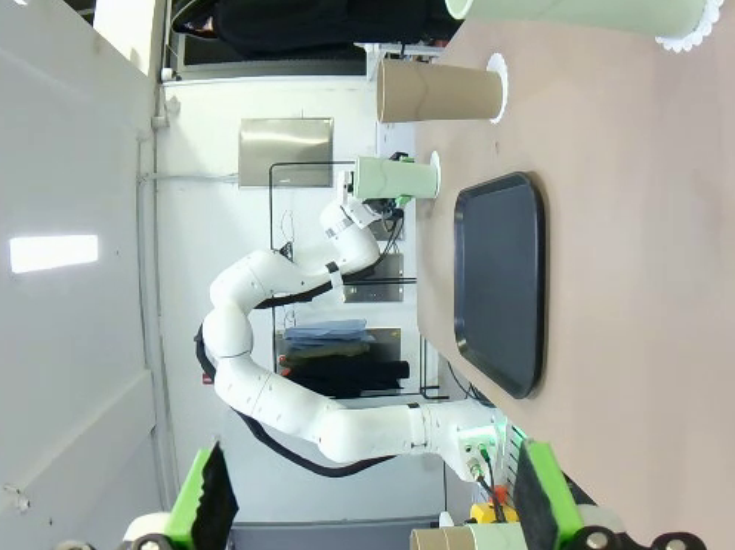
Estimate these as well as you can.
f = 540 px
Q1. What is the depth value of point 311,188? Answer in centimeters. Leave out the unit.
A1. 443.0

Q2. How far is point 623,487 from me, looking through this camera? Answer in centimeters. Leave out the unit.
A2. 38.5

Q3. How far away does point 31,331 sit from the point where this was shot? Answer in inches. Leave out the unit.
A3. 90.2

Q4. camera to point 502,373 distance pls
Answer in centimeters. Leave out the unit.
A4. 67.5

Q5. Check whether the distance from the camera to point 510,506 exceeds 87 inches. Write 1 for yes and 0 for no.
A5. 0

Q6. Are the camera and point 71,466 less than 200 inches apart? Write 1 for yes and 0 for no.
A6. 1

